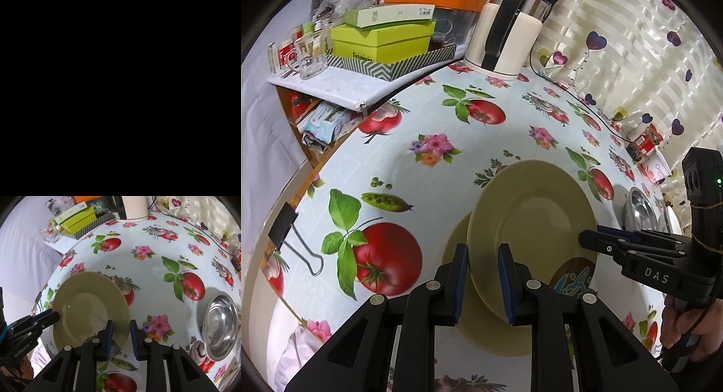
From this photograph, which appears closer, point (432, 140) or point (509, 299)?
point (509, 299)

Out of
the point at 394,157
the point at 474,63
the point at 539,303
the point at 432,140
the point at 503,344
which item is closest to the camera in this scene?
the point at 539,303

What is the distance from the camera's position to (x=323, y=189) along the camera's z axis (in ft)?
0.48

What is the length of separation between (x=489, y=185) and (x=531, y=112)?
0.25 meters

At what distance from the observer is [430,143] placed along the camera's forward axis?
0.21 meters

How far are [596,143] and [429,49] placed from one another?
1.480 ft

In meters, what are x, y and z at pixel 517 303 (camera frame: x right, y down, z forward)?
(0.016, 0.043, 0.070)

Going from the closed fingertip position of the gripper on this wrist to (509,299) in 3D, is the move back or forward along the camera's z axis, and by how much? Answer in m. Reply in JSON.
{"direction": "back", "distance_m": 0.058}

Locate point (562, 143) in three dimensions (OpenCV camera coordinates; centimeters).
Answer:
(14.7, -10.6, 29.6)

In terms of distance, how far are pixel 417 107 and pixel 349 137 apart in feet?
0.35

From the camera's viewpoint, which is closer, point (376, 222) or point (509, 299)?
point (509, 299)

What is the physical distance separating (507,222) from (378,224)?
117 mm

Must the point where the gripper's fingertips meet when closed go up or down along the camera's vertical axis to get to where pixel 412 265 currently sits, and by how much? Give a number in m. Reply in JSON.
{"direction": "down", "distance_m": 0.020}

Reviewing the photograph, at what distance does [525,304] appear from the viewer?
0.07 m

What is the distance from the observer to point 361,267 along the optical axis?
13.1 centimetres

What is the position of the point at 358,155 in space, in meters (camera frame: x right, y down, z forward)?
(-0.141, -0.054, 0.175)

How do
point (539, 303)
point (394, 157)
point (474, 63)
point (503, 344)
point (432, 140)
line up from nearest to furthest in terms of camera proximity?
point (539, 303) < point (503, 344) < point (394, 157) < point (432, 140) < point (474, 63)

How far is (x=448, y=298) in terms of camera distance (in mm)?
72

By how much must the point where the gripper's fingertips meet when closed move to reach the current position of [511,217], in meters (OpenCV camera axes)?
(0.026, -0.022, 0.021)

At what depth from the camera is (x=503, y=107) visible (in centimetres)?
29.1

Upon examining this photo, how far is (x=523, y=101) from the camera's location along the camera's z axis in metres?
0.33

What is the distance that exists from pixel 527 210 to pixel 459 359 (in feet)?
0.49

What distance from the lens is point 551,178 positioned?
6.85 inches

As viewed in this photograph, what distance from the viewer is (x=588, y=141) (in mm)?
342

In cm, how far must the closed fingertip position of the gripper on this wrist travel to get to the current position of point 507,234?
2.9

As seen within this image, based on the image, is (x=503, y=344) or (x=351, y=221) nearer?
(x=503, y=344)

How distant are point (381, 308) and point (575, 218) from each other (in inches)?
7.22
